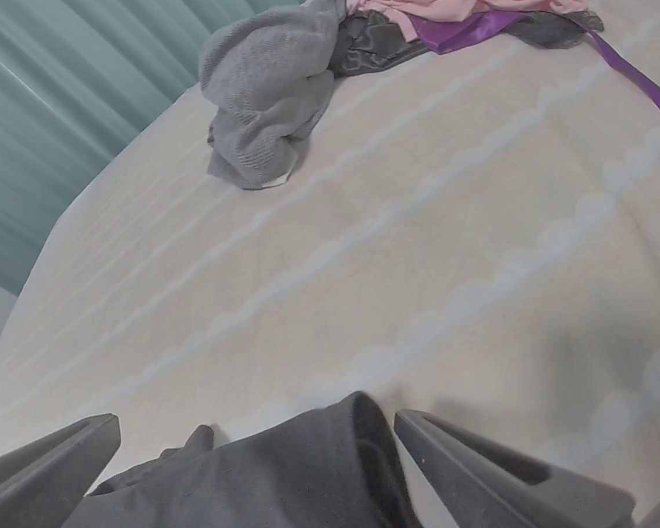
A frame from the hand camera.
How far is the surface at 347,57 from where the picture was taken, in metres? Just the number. 0.318
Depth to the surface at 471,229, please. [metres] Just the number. 0.160
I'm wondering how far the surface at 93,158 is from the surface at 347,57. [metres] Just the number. 1.550
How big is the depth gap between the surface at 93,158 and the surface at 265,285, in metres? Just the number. 1.002
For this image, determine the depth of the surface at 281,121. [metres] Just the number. 0.256
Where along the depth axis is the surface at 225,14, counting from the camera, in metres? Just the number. 1.029
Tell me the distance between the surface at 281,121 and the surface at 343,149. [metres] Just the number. 0.062
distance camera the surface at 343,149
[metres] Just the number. 0.250
